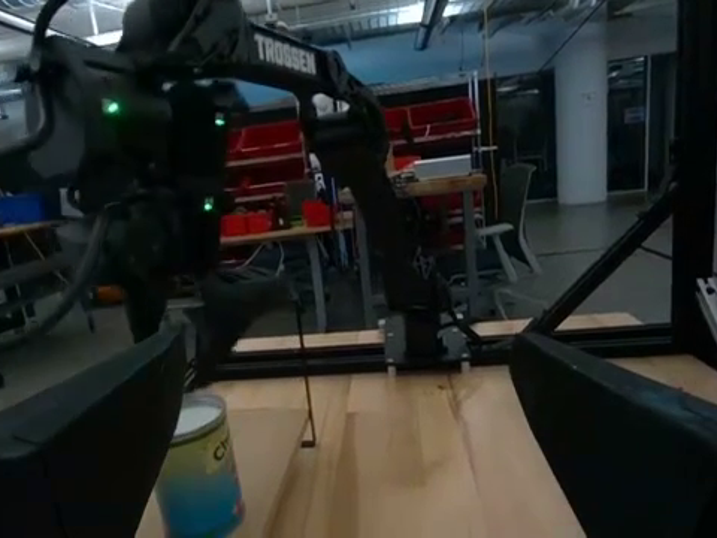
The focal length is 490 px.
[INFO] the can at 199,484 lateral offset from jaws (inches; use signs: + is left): +3.9
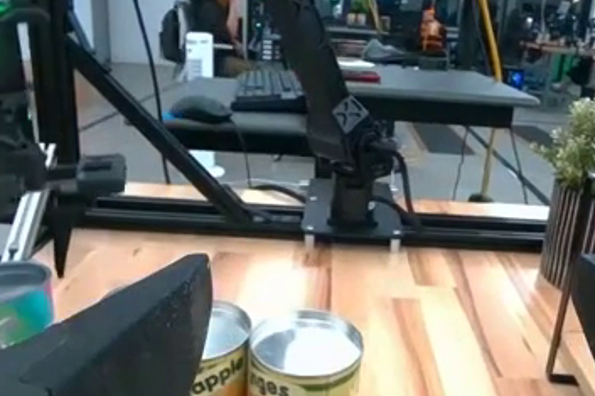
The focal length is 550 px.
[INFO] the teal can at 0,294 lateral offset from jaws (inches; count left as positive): +10.2
